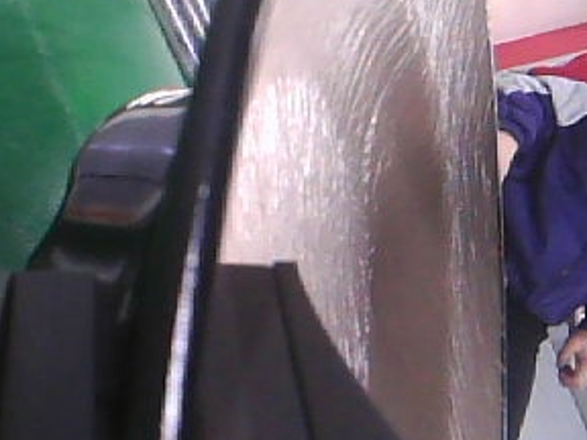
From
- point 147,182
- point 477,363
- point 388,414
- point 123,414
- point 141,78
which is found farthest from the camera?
point 141,78

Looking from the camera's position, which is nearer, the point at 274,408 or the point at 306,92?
the point at 274,408

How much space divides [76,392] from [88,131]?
0.436 m

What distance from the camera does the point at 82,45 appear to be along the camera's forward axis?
52.9cm

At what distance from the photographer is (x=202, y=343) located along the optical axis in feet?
0.298

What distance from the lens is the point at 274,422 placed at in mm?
88

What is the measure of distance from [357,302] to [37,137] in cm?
28.0

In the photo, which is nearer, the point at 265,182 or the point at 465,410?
the point at 265,182

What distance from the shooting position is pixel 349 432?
8.8cm

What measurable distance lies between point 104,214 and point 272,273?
2.4 cm

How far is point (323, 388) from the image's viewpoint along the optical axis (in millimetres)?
93

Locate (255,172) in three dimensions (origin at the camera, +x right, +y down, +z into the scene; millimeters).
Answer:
(-6, -8, 171)

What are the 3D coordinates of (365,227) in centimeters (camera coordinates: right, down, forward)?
(1.5, 0.1, 22.7)

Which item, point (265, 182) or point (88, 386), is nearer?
point (88, 386)

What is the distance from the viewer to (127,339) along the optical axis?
0.307ft

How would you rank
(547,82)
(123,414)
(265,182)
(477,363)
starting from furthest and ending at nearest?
1. (547,82)
2. (477,363)
3. (265,182)
4. (123,414)

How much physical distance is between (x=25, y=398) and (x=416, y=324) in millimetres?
175

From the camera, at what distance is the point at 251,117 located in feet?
0.538

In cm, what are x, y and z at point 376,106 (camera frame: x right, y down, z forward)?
(1.8, -2.4, 21.8)

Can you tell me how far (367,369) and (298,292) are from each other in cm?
13.6

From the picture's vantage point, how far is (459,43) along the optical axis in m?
0.249

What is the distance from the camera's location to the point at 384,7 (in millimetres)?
204
